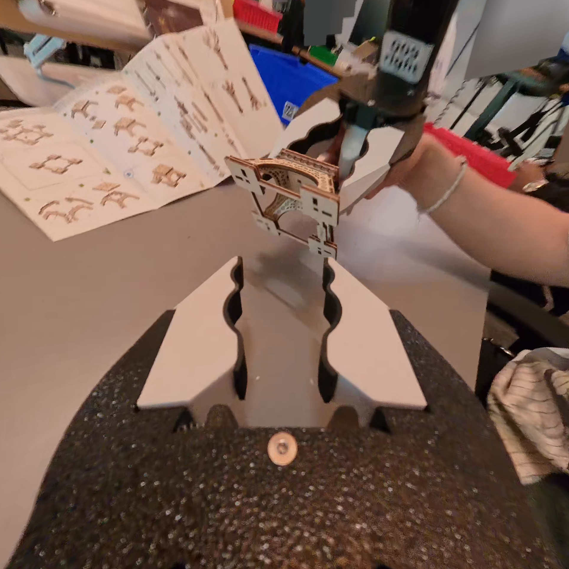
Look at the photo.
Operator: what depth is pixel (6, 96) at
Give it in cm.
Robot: 29.4 cm
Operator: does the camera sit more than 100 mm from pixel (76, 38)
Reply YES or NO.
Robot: YES
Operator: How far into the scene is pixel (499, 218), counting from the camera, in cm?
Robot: 29.3 cm
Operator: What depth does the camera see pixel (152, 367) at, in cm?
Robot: 7.1 cm
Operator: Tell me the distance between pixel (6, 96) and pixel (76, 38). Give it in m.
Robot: 0.130 m
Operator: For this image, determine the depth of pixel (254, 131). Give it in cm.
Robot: 35.7 cm
